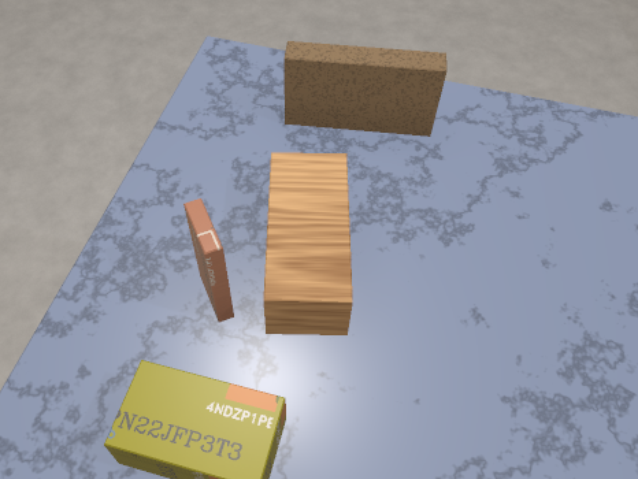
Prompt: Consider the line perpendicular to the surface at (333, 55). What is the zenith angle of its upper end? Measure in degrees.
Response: 2°

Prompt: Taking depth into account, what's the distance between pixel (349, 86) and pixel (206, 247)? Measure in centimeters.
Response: 20.7 centimeters

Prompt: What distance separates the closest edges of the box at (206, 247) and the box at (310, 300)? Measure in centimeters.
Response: 2.2 centimeters

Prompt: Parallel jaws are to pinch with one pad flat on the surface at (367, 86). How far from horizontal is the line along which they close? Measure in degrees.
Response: 0°

